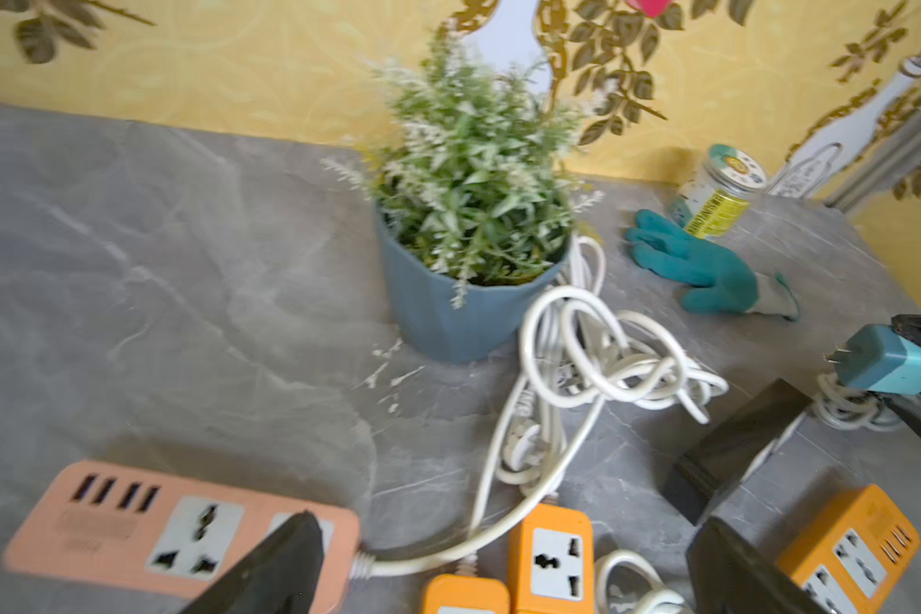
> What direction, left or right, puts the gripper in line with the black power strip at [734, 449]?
Right
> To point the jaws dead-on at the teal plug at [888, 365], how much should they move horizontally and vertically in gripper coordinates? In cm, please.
Right: 24 cm, down: 4 cm
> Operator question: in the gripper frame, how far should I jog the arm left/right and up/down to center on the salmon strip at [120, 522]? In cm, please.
Left: 20 cm, down: 9 cm
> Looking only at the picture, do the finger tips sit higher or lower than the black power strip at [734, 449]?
Lower
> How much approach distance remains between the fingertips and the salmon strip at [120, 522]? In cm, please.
Approximately 7 cm
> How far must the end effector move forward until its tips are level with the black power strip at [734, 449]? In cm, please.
Approximately 15 cm
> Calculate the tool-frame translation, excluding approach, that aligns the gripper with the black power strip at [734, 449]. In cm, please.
Right: 18 cm, down: 13 cm
